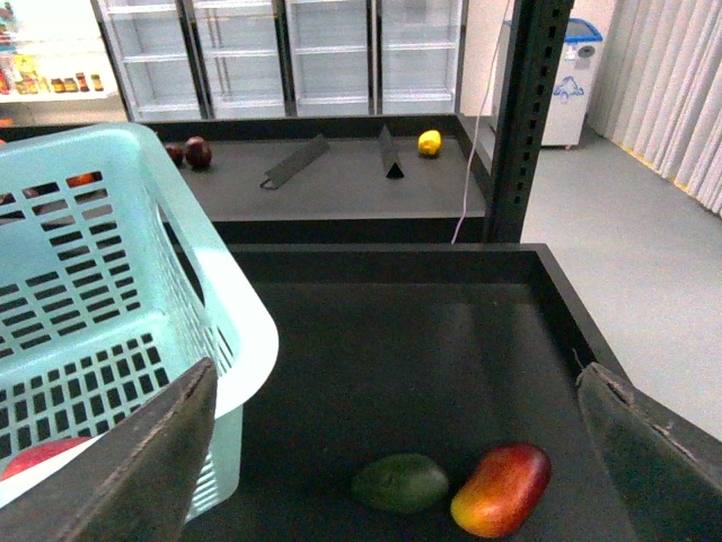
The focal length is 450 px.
### Any basket in view? Write 1 for yes and 0 for no.
1

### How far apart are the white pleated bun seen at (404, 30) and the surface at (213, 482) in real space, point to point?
not in view

### Let me know the depth of the black post seen at (530, 113).
0.677m

### Which is nearer to the camera, would you say: the surface at (235, 304) or the surface at (72, 233)?
the surface at (235, 304)

### Locate the dark green avocado and estimate the distance from the camera (metres).
(401, 482), 0.452m

